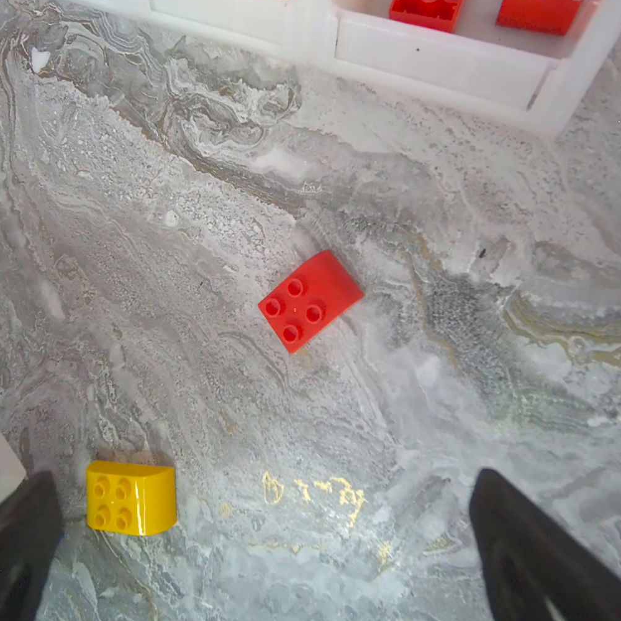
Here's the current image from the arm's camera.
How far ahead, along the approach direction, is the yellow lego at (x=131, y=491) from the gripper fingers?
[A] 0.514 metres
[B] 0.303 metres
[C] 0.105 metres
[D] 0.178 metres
C
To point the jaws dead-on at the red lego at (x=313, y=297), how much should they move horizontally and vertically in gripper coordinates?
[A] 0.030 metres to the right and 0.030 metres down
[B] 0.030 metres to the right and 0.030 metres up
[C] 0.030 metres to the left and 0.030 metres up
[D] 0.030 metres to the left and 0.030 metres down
A
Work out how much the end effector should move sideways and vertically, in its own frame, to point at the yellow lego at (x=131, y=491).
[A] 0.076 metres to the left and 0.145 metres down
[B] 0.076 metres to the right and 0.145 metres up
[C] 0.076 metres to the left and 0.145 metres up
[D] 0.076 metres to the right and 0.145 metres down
A
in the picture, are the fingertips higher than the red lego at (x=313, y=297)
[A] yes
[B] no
B
